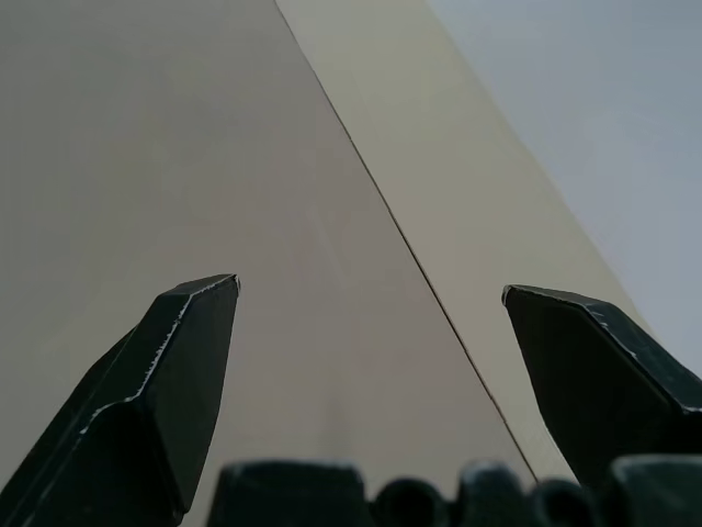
The distance between the camera and the spot at x=664, y=363 comes out to 6 centimetres.
The distance between the camera and the spot at x=624, y=374 comes out to 6 centimetres.
The distance between the camera and the spot at x=412, y=244 comes out to 27 centimetres.
The distance between the camera and the spot at x=650, y=397 comes out to 6 centimetres.
The distance between the camera and the spot at x=410, y=254 comes out to 26 centimetres.
The distance between the camera and the spot at x=586, y=416 comes out to 7 centimetres.
